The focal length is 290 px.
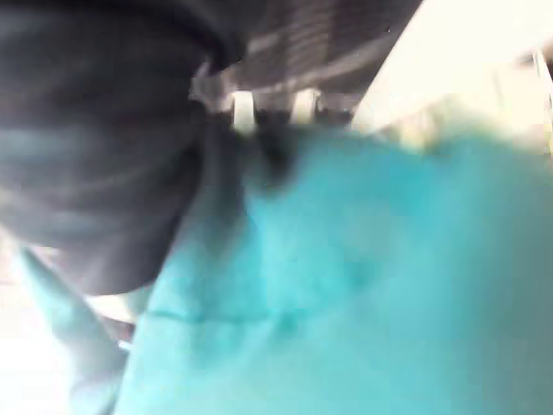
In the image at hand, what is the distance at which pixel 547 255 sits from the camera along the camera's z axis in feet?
0.318

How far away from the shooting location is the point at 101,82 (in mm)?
58

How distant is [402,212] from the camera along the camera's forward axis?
0.089m

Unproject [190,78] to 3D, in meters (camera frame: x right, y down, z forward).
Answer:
(-0.022, -0.033, 0.074)

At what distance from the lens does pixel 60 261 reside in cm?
7.6

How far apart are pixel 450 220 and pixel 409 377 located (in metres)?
0.043

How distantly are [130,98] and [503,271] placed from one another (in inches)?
3.96

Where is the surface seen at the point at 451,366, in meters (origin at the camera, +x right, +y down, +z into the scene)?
(0.041, 0.038, 0.071)

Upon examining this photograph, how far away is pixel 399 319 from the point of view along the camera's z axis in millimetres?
76

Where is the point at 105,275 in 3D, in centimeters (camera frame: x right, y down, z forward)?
(-4.9, 1.9, 8.0)

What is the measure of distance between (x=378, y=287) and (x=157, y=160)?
0.227 ft

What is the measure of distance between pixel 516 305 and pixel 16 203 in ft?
0.395

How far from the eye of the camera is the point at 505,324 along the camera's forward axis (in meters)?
0.072

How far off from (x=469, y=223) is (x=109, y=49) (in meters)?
0.107

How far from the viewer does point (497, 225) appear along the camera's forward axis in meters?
0.085

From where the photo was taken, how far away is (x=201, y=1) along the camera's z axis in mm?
76

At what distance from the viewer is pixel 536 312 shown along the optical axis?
7.2 centimetres

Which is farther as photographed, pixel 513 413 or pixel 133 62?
pixel 513 413

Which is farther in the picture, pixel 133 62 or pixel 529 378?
pixel 529 378

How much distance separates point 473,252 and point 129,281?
0.095 meters
